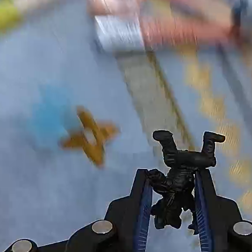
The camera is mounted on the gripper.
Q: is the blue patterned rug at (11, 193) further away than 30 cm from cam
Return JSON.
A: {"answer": false}
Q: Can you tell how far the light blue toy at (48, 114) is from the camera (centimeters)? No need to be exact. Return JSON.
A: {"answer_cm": 19}
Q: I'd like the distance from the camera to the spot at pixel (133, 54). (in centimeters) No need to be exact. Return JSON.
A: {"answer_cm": 20}
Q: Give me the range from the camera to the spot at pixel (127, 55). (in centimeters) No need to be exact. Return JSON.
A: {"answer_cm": 20}
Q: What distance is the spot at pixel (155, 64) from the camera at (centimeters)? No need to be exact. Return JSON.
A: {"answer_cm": 20}
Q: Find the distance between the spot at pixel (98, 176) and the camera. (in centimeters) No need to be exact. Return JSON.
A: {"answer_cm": 18}
